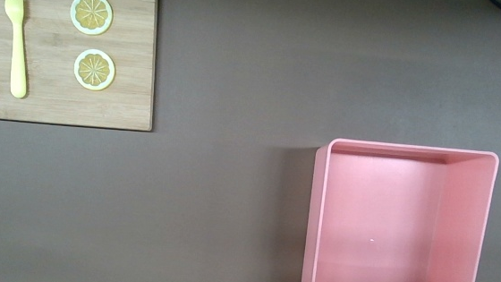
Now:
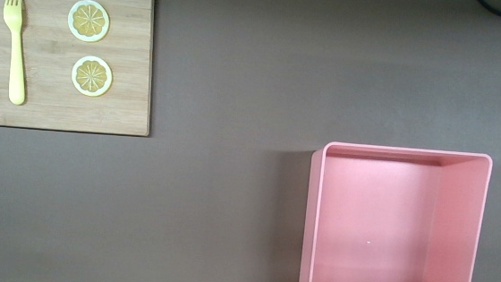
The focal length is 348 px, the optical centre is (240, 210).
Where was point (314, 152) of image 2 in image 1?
[318, 149]
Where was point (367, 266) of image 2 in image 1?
[370, 264]
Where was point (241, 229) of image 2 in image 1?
[243, 226]
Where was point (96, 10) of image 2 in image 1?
[98, 2]
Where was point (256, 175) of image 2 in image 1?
[259, 172]
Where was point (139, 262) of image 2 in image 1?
[140, 258]
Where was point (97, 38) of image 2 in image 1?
[99, 30]
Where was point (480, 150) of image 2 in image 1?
[486, 148]
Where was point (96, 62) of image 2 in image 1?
[98, 55]
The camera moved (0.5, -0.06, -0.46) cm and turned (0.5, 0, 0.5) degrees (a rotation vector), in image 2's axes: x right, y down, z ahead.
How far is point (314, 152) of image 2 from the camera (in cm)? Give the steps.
Match in image 1: (318, 149)
Lens distortion: small
With the camera's turn undone = (318, 149) rotated by (-0.5, 0, -0.5) degrees = (317, 151)
Parallax in x = 317 - 314 = 3 px, too small to triangulate
Estimated depth ≈ 56.4 cm
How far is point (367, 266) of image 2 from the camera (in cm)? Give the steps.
Match in image 1: (370, 264)
Lens distortion: small
With the camera's turn undone = (370, 264) rotated by (-0.5, 0, -0.5) degrees = (371, 266)
Parallax in x = 371 - 367 = 4 px, too small to triangulate
Estimated depth ≈ 60.2 cm
